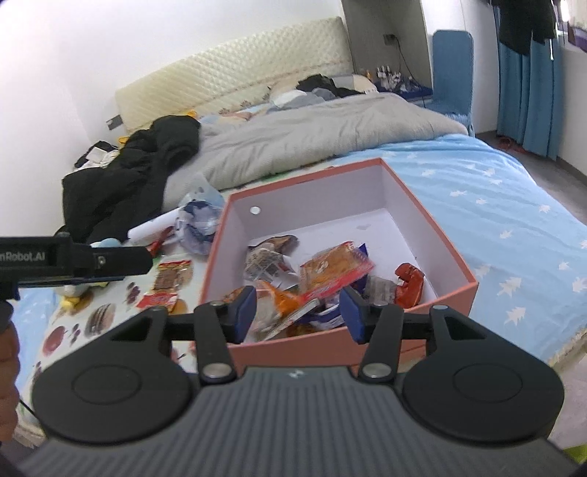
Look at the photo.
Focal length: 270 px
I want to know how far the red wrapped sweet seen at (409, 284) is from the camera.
34.3 centimeters
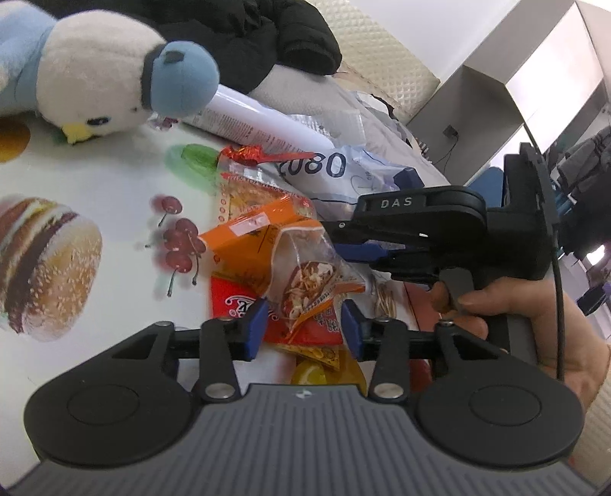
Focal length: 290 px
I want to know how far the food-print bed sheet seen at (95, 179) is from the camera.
17.0 centimeters
